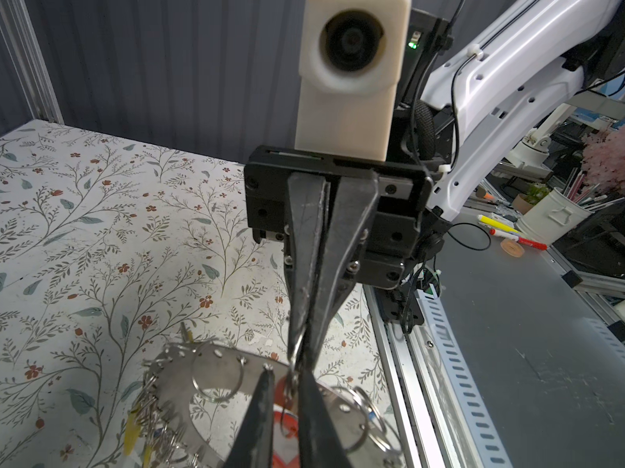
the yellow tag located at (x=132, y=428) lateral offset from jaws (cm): left by 14.5
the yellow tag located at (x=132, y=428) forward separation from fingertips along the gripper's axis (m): 0.089
